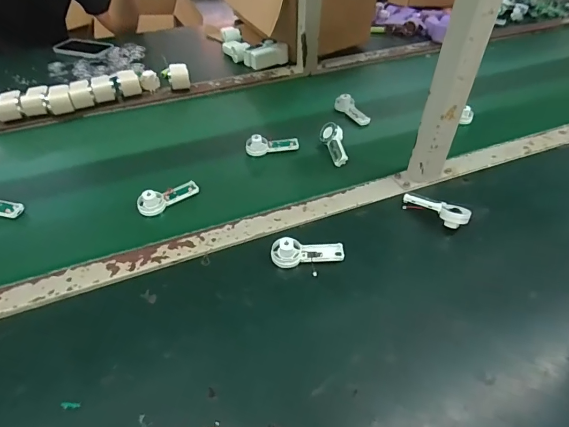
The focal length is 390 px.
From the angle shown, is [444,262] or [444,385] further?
[444,262]

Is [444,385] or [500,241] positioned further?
[500,241]

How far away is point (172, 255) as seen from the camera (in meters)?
0.520

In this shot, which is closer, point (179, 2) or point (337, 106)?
point (337, 106)

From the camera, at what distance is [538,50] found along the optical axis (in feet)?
3.475

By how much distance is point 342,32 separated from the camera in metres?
0.917

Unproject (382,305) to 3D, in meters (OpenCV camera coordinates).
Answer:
(0.117, 0.110, 0.460)

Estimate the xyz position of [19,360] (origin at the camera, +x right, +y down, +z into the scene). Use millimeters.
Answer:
(-283, 157, 412)

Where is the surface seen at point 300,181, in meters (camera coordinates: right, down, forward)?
(0.028, -0.055, 0.665)

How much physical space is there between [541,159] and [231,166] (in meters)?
0.550

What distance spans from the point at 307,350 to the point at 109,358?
0.213m

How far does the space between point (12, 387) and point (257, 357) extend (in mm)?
247

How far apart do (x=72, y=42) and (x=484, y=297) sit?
3.562 ft

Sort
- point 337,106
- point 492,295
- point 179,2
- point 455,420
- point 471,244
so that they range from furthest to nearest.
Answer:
point 179,2 → point 337,106 → point 471,244 → point 492,295 → point 455,420

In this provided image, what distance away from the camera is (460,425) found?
1.252ft

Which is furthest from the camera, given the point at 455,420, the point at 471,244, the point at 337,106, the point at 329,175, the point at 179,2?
the point at 179,2

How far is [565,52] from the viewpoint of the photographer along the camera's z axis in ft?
3.308

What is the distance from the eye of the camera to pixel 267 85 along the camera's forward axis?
88.1 cm

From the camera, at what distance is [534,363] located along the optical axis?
1.362 feet

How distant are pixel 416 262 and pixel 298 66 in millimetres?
602

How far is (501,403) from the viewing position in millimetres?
391

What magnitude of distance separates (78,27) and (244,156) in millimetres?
1963

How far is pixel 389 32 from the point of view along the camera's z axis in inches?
42.02
